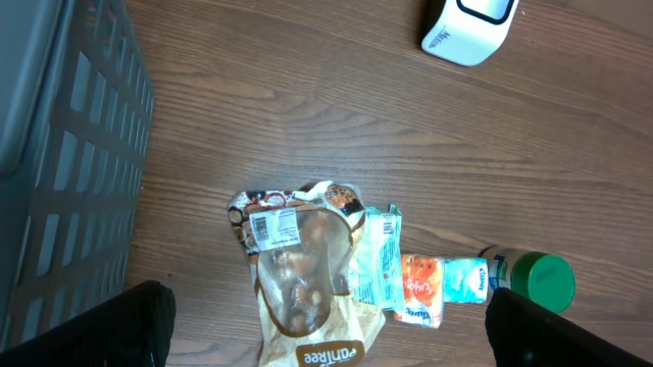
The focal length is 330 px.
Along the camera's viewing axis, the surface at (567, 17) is 50.8 cm out.
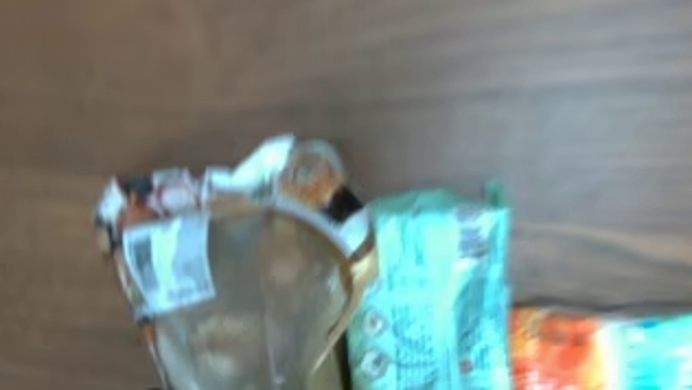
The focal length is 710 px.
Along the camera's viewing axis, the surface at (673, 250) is 32.5 cm out.
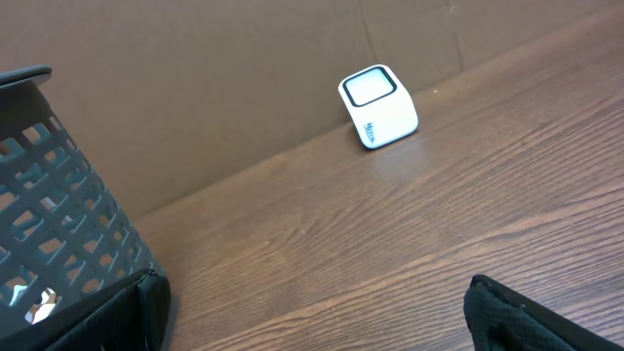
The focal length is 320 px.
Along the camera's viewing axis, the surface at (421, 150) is 43.4 cm out.
